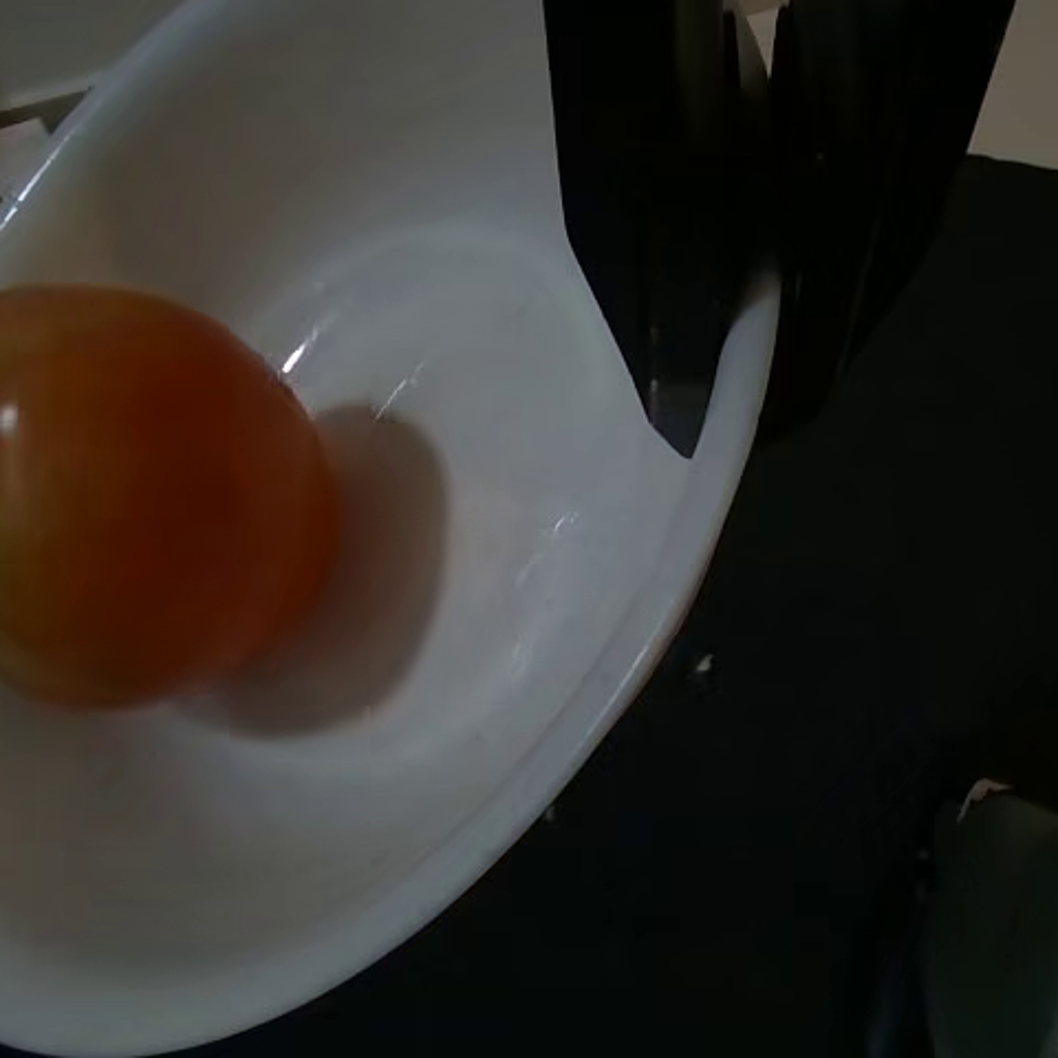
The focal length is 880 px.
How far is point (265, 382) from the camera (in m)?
0.132
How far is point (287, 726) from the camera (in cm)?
13.8
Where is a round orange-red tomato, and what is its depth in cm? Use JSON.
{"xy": [126, 519], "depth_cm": 11.2}
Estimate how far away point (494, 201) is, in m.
0.148
